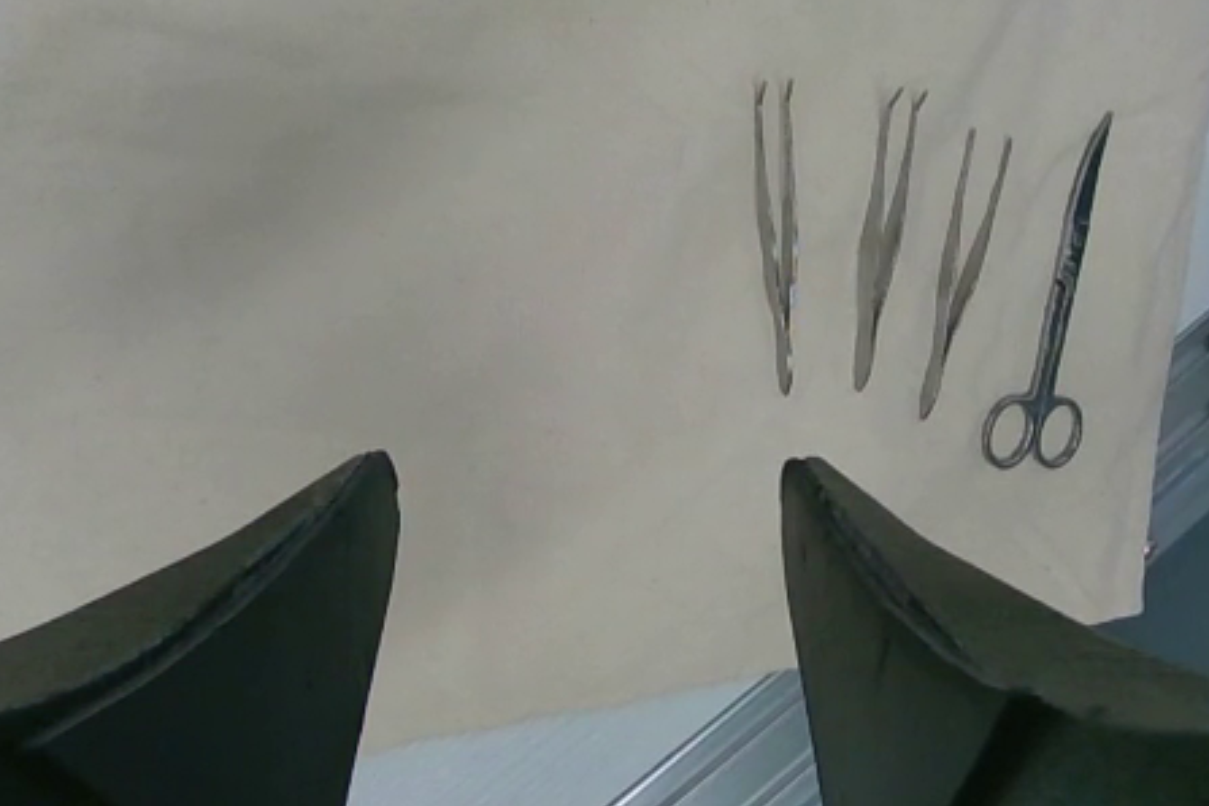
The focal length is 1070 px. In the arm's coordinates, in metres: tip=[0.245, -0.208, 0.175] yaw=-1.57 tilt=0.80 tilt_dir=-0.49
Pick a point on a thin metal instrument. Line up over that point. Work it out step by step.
Thin metal instrument: at (961, 279)
Going straight down, the gripper lands at: (363, 313)
Error right in the image ≈ 0.210 m
Error up in the image ≈ -0.001 m
Image right, in the arm's axes = (cos(yaw), sin(yaw)) = (cos(-1.57), sin(-1.57)) = (0.001, -1.000)
Image up, in the arm's axes = (-sin(yaw), cos(yaw)) = (1.000, 0.001)
Move = error right × image right + error up × image up = 0.210 × (0.001, -1.000) + (-0.001) × (1.000, 0.001) = (-0.001, -0.210) m
Target = tip + move = (0.245, -0.208) + (-0.001, -0.210) = (0.244, -0.418) m
Distance to move = √((-0.001)² + (-0.210)²) = 0.210 m
Already lined up (within 0.02 m)? 0.210 ≥ 0.02, so no
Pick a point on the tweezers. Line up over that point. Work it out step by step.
Tweezers: at (774, 244)
Going straight down, the gripper lands at: (363, 313)
Error right in the image ≈ 0.130 m
Error up in the image ≈ 0.014 m
Image right, in the arm's axes = (cos(yaw), sin(yaw)) = (cos(-1.57), sin(-1.57)) = (0.001, -1.000)
Image up, in the arm's axes = (-sin(yaw), cos(yaw)) = (1.000, 0.001)
Move = error right × image right + error up × image up = 0.130 × (0.001, -1.000) + 0.014 × (1.000, 0.001) = (0.014, -0.130) m
Target = tip + move = (0.245, -0.208) + (0.014, -0.130) = (0.259, -0.338) m
Distance to move = √(0.014² + (-0.130)²) = 0.131 m
Already lined up (within 0.02 m)? 0.131 ≥ 0.02, so no
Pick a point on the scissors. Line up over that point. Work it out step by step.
Scissors: at (1039, 401)
Going straight down, the gripper lands at: (363, 313)
Error right in the image ≈ 0.255 m
Error up in the image ≈ -0.050 m
Image right, in the arm's axes = (cos(yaw), sin(yaw)) = (cos(-1.57), sin(-1.57)) = (0.001, -1.000)
Image up, in the arm's axes = (-sin(yaw), cos(yaw)) = (1.000, 0.001)
Move = error right × image right + error up × image up = 0.255 × (0.001, -1.000) + (-0.050) × (1.000, 0.001) = (-0.050, -0.255) m
Target = tip + move = (0.245, -0.208) + (-0.050, -0.255) = (0.195, -0.463) m
Distance to move = √((-0.050)² + (-0.255)²) = 0.260 m
Already lined up (within 0.02 m)? 0.260 ≥ 0.02, so no
